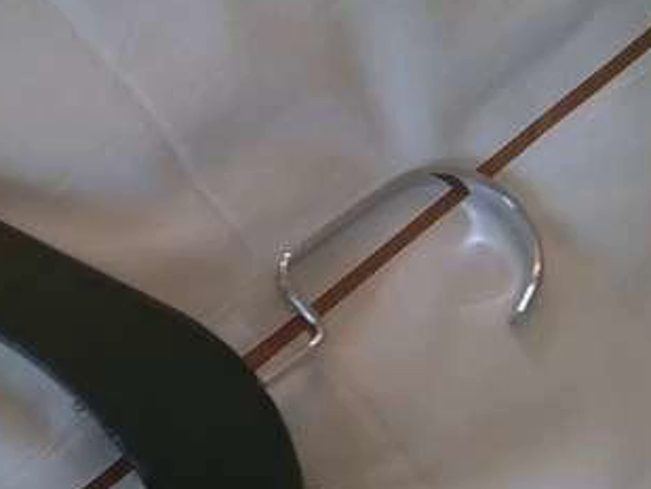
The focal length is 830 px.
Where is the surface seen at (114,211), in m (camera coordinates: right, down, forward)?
(-0.057, -0.009, 0.218)

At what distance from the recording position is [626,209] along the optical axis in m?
0.26

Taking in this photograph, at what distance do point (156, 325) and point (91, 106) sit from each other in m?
0.06

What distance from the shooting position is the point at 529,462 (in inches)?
9.05

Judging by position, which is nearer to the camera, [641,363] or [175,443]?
[175,443]

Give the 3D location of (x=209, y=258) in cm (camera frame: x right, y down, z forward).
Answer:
(-3.2, 0.4, 22.4)

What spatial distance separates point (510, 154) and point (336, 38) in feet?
0.20

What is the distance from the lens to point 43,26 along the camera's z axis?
0.733 ft

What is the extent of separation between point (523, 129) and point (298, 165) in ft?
0.23

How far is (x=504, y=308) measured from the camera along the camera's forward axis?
9.60 inches

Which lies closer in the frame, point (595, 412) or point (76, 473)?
point (76, 473)

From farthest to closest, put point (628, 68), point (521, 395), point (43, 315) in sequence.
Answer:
point (628, 68), point (521, 395), point (43, 315)

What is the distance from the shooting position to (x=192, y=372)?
206mm

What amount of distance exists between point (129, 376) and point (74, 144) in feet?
0.21

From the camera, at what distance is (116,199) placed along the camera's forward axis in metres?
0.22

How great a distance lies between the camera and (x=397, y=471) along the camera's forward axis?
0.721 feet

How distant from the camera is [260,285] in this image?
0.740 ft

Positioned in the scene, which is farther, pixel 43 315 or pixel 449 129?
pixel 449 129

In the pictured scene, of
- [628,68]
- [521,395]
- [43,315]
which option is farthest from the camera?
[628,68]

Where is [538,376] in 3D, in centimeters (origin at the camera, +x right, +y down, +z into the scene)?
(5.9, 3.7, 24.0)

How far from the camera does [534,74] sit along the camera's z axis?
266 millimetres

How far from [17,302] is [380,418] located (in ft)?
0.33

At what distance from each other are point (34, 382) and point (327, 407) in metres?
0.08
